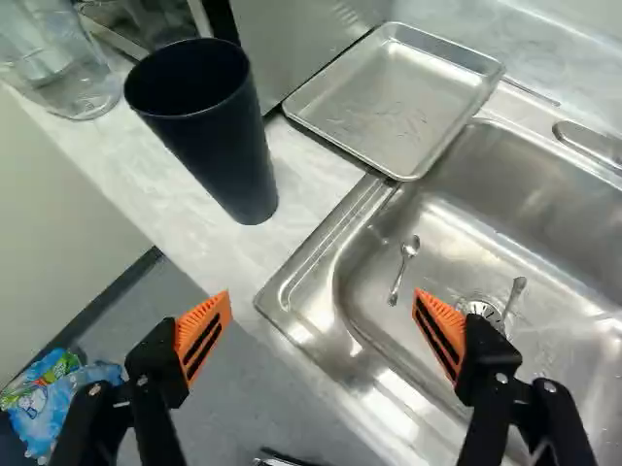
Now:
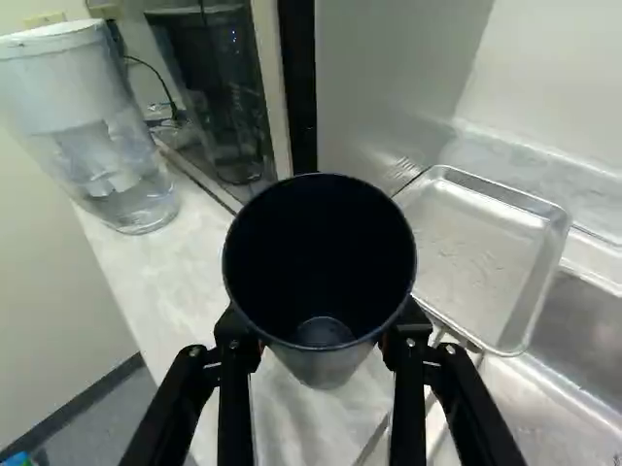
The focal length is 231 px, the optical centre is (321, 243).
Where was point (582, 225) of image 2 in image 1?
[517, 80]
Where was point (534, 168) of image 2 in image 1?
[480, 18]
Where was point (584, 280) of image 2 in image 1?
[498, 127]
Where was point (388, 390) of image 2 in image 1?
[317, 213]
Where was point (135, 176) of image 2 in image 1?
[65, 52]
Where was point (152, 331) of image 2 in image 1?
[124, 194]
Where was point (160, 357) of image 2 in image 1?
[136, 210]
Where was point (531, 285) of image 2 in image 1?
[447, 132]
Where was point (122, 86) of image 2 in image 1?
out of view
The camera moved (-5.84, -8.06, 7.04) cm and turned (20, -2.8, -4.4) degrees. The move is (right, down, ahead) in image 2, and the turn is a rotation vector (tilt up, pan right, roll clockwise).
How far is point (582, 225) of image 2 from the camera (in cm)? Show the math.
Same point in image 1: (517, 80)
Lens distortion: too large to triangulate
Depth ≈ 38.7 cm
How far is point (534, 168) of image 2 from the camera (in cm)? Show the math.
Same point in image 1: (480, 18)
Lens distortion: too large to triangulate
Depth ≈ 40.1 cm
